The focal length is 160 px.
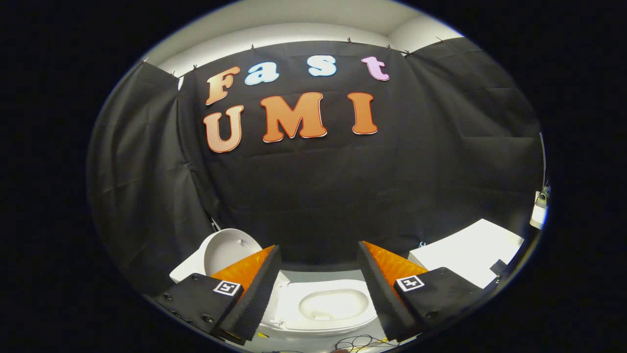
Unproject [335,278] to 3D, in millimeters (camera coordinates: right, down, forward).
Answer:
(143, 928, 1135)

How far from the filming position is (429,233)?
1086 mm

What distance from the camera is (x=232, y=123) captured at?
36.12 inches

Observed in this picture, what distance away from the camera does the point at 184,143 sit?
34.76 inches

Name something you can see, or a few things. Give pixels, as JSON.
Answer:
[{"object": "toilet lid", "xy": [230, 250]}, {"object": "toilet bowl", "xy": [333, 304]}]

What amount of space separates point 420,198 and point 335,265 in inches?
37.12

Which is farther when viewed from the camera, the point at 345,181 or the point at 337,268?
the point at 337,268

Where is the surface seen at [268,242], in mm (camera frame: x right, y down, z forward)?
(-409, 553, 1178)

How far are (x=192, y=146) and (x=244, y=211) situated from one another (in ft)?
2.383

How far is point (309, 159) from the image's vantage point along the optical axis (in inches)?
39.13

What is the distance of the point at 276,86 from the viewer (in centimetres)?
88.0

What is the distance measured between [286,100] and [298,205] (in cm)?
81.6

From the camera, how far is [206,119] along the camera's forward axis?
0.901 m

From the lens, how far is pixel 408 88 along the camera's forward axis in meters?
0.910

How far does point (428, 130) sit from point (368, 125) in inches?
20.27

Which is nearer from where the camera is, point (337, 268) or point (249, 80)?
point (249, 80)

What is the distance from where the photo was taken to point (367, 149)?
990mm

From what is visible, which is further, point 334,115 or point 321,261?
point 321,261
